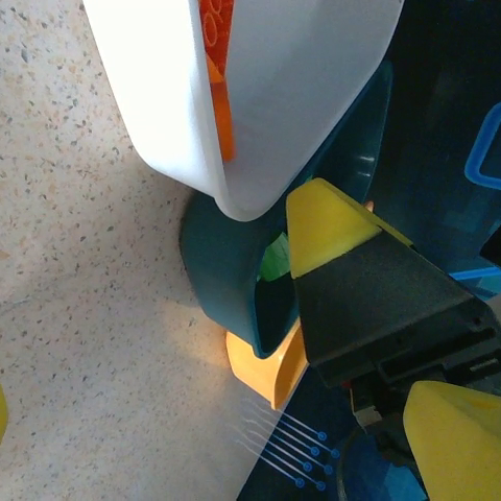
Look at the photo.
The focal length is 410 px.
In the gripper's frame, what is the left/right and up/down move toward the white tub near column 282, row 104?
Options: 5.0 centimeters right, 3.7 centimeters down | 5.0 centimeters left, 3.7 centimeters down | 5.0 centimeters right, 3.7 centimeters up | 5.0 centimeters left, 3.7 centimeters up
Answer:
5.0 centimeters right, 3.7 centimeters up
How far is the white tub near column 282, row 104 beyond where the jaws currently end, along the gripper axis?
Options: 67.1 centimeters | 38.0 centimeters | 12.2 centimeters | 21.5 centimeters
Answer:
21.5 centimeters
